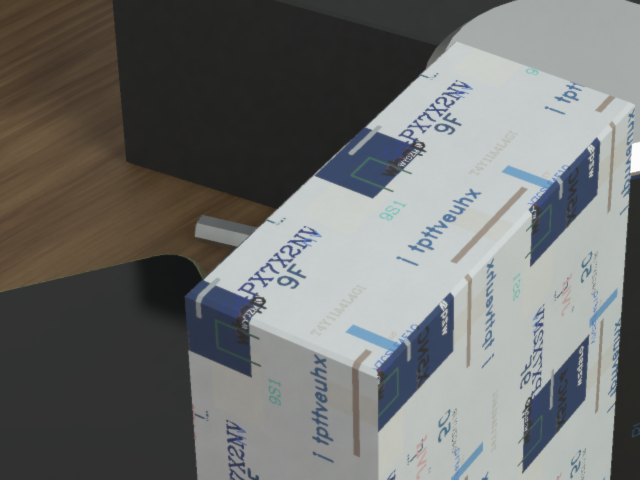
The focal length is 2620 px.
point-to-point distance the surface at (496, 326)–the surface at (613, 404) ... 0.076m.
foreground pick, the surface at (630, 205) vs the surface at (279, 93) ... The surface at (630, 205).
farther target (the surface at (613, 404), the surface at (105, 433)) ... The surface at (105, 433).
the surface at (207, 102) vs the surface at (279, 433) farther ... The surface at (207, 102).
the surface at (496, 326) z-depth ... 0.467m.
the surface at (630, 205) to the surface at (207, 102) straight line ... 0.193m.
